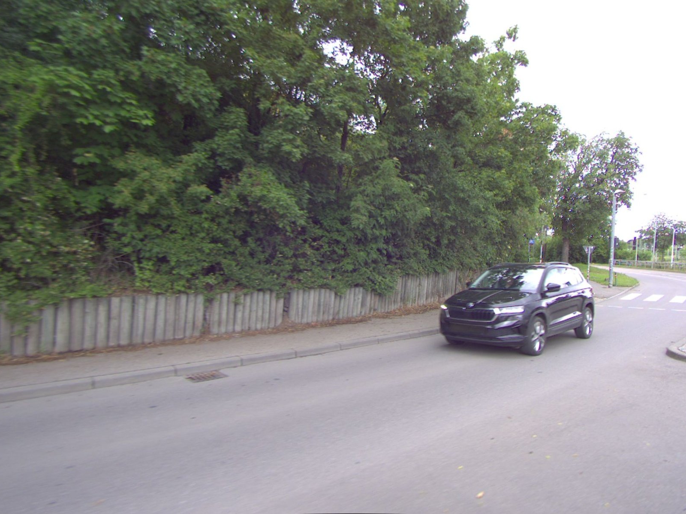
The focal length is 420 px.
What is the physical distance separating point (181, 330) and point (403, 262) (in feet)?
21.9

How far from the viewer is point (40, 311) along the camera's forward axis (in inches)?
251

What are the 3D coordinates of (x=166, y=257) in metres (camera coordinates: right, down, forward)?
(-3.06, 0.00, 7.46)

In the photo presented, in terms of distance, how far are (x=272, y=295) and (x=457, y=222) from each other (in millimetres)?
6709

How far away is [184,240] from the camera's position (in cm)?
766

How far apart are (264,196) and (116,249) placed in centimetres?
260

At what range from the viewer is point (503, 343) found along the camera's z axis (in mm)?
8022

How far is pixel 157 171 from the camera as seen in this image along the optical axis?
6886 mm

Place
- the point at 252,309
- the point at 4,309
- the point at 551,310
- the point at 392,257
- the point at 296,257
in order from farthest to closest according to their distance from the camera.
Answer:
1. the point at 392,257
2. the point at 296,257
3. the point at 252,309
4. the point at 551,310
5. the point at 4,309

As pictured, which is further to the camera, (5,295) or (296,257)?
(296,257)

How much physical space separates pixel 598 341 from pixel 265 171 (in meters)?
7.23

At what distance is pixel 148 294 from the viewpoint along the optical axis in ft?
24.0

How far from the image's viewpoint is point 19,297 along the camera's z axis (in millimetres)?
6268

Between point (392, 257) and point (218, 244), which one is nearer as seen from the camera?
point (218, 244)

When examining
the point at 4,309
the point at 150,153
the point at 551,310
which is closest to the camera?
the point at 4,309

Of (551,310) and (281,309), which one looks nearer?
(551,310)

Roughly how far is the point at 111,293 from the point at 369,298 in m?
6.32

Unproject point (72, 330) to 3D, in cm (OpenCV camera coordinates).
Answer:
(-418, 110, 665)

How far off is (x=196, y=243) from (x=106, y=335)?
2.05m

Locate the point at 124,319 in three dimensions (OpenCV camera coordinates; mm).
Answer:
(-3628, 996, 7115)

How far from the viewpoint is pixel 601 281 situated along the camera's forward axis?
88.3ft

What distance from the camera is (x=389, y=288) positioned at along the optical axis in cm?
1156

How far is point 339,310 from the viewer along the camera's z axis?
417 inches
